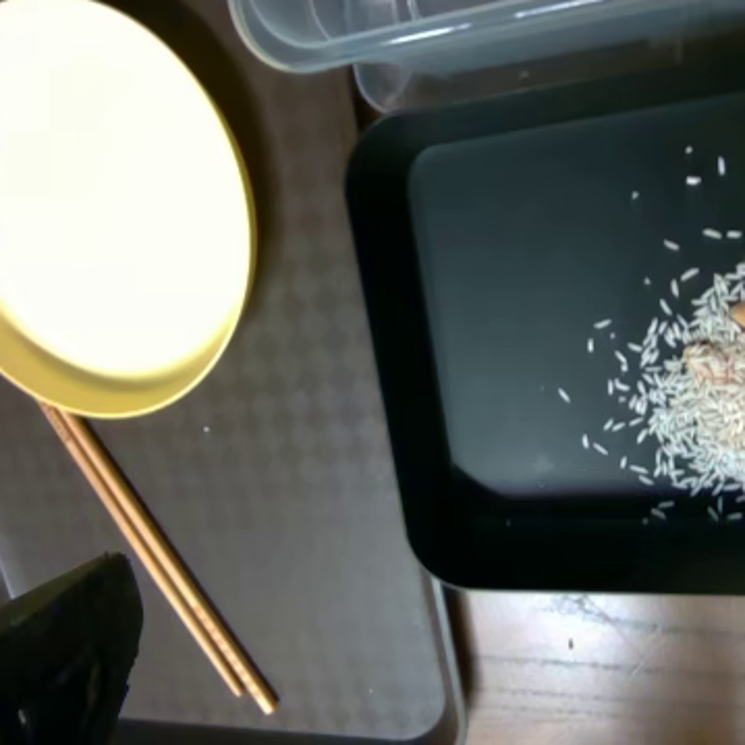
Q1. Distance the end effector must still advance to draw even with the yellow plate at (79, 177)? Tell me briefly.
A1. Around 0.250 metres forward.

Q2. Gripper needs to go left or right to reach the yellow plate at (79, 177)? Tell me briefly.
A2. Left, as far as I can tell.

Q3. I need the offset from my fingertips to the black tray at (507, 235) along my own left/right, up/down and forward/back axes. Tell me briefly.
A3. 0.017 metres right, 0.007 metres up and 0.198 metres forward.

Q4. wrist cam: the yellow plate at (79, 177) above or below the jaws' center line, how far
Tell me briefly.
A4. Just 0.022 metres up.

